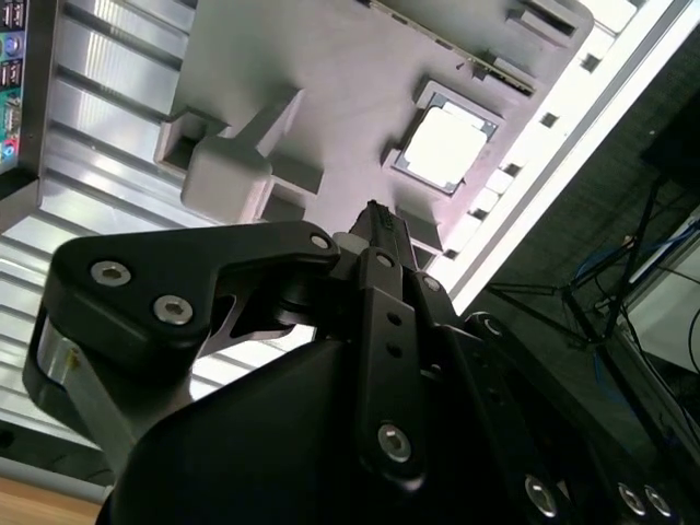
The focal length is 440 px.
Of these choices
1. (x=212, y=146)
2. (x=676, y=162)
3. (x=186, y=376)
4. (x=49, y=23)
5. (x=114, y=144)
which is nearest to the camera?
(x=186, y=376)

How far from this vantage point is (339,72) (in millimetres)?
273

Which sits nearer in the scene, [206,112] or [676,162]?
[206,112]

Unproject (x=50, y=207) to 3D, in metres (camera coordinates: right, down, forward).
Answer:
(-0.236, -0.041, 0.339)

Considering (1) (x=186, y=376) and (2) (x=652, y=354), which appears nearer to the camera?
(1) (x=186, y=376)

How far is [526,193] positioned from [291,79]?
0.607 feet

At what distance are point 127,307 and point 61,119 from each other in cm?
30.4

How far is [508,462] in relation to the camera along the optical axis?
0.07 m

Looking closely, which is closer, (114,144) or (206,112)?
(206,112)

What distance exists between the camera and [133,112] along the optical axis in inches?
11.76

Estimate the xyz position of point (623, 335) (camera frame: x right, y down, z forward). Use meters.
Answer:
(0.681, 0.188, 1.061)

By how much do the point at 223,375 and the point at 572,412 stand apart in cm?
38.5

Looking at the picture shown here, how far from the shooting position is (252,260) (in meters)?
0.10

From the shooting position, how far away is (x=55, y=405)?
8.4 centimetres

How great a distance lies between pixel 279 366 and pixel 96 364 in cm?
3.1

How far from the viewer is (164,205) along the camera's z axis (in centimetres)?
33.6

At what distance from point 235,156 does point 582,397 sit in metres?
1.82

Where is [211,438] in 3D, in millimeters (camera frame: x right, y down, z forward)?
(-19, 25, 61)

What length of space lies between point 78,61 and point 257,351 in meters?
0.27

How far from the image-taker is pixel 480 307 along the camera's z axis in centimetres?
140.4

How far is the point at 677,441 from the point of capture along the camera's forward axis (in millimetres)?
992

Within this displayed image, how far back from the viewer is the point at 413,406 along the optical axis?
0.246ft

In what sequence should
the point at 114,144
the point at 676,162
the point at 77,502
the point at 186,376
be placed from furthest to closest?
1. the point at 676,162
2. the point at 77,502
3. the point at 114,144
4. the point at 186,376
